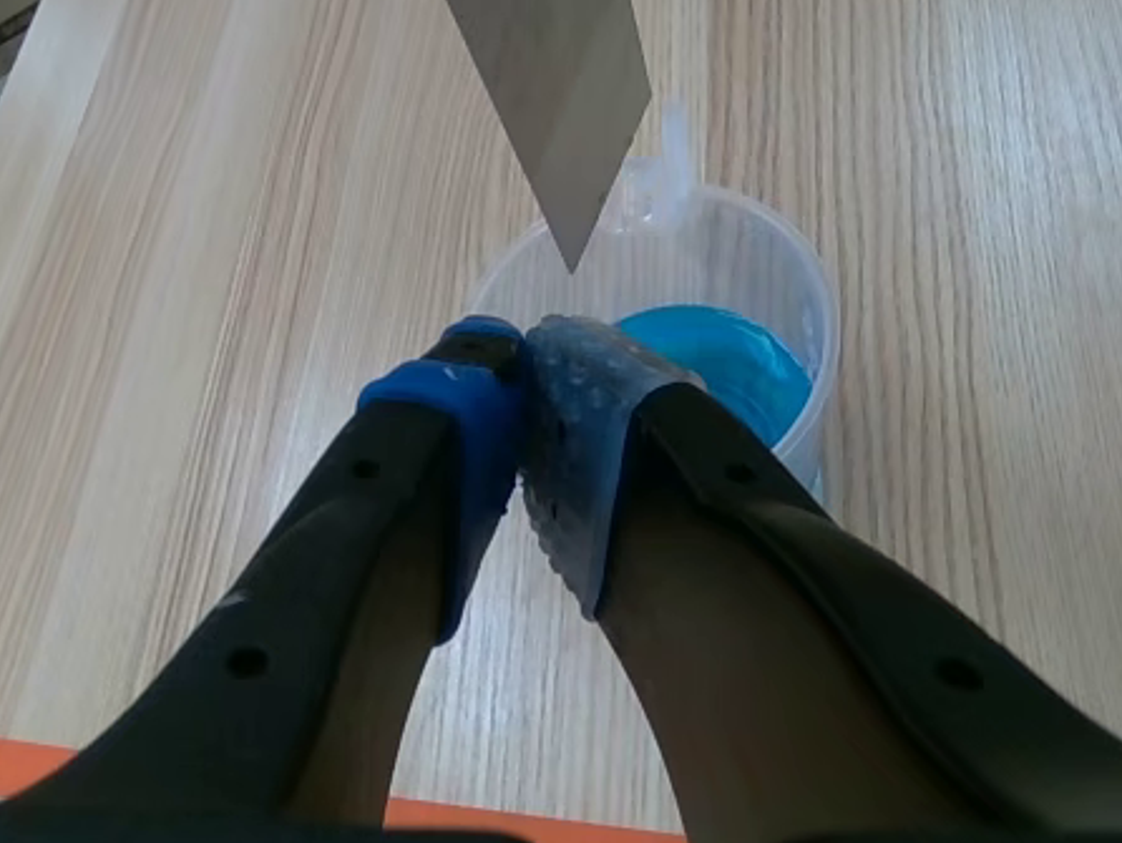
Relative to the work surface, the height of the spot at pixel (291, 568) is 229 mm.
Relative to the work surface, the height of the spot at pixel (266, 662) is 234 mm.
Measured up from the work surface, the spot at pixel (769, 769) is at 204 mm.
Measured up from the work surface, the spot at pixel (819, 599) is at 216 mm.
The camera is 295 mm above the work surface.
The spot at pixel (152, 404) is 0 mm above the work surface.
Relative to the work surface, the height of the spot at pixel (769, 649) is 210 mm.
